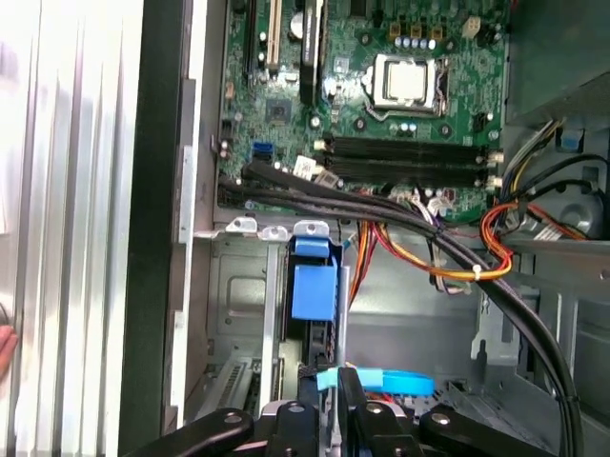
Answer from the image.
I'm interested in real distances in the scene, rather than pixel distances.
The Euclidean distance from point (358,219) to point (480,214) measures 134mm.
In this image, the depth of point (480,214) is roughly 327mm.
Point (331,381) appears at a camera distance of 179mm.
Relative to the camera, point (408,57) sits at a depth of 326mm.
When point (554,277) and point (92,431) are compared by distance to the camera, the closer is point (554,277).
